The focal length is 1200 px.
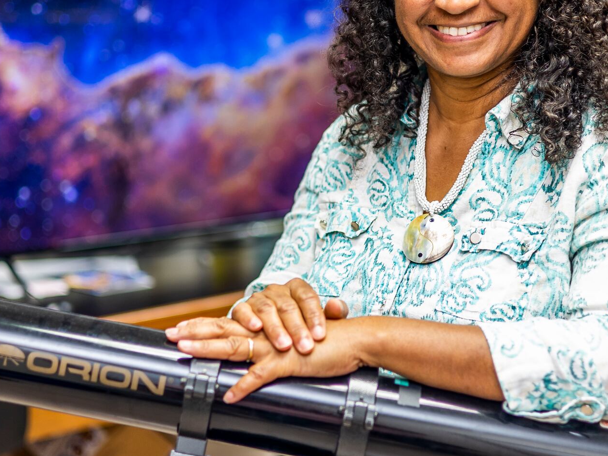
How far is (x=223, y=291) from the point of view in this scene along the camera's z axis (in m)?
2.70

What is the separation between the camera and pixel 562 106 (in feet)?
3.42

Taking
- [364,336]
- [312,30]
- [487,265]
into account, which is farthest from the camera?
[312,30]

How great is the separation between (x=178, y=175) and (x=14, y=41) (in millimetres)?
548

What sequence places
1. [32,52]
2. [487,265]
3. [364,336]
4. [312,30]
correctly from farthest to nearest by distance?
[312,30], [32,52], [487,265], [364,336]

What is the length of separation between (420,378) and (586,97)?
32 cm

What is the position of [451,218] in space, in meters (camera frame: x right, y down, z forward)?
(0.14, -0.01, 1.10)

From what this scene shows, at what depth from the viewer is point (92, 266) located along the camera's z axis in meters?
2.83

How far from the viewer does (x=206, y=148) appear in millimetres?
2946

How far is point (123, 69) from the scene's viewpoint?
9.04ft

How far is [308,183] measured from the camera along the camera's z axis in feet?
4.09

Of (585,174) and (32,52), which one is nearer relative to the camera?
(585,174)

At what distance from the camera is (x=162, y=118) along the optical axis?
2.85m

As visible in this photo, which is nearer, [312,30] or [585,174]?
[585,174]

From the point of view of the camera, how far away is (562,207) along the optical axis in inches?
40.2

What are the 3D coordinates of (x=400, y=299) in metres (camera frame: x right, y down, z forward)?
(0.09, 0.07, 1.09)

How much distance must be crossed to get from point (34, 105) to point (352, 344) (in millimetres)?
1859

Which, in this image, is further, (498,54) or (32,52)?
(32,52)

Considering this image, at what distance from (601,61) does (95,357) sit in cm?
51

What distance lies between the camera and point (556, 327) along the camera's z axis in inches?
36.0

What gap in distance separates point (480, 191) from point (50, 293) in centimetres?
161

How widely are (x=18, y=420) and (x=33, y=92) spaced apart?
0.75 meters

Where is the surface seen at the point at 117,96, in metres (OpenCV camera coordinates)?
(-0.43, -0.30, 2.76)
